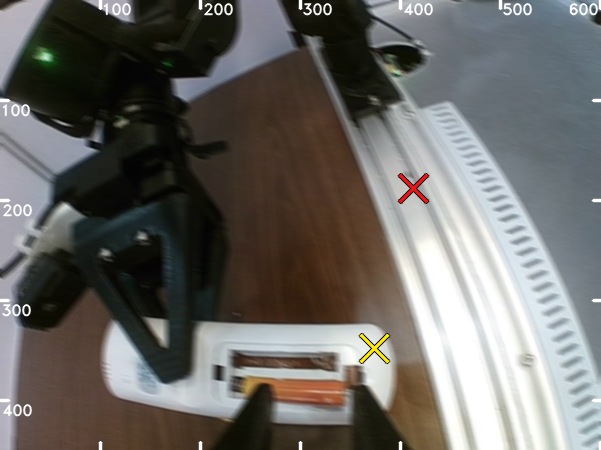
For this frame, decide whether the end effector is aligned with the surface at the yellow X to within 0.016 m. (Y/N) N
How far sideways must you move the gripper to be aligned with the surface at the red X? right: 0.097 m
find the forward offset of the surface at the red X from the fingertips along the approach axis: 0.219 m
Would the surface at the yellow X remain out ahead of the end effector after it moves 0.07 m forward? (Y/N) N
